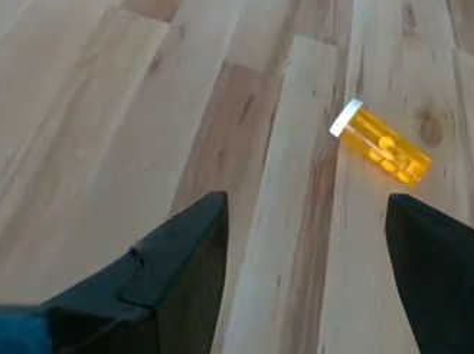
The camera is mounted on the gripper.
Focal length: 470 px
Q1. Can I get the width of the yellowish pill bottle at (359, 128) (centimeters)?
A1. Something like 2.3 cm.

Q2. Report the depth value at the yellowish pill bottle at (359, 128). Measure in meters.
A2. Somewhere near 0.299 m.

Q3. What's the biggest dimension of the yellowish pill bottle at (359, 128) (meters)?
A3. Roughly 0.064 m at its longest.

